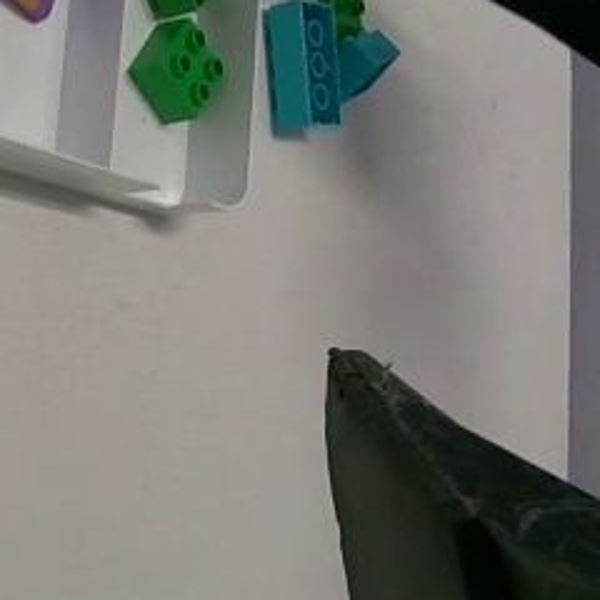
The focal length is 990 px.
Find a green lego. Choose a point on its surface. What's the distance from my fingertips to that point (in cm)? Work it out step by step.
Where the fingertips would meet: at (125, 370), depth ≈ 14.9 cm
Green lego: at (176, 68), depth ≈ 41.1 cm
Ahead = object depth - fingertip depth = 41.1 - 14.9 = 26.2 cm
Right of the fingertips ≈ 1.2 cm
Down from the fingertips ≈ -9.6 cm
Total distance = sqrt(ahead^2 + right^2 + down^2) = sqrt(26.2^2 + 1.2^2 + (-9.6)^2) = 27.9 cm
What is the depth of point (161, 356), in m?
0.433
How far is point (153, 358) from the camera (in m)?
0.429
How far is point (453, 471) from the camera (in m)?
0.095
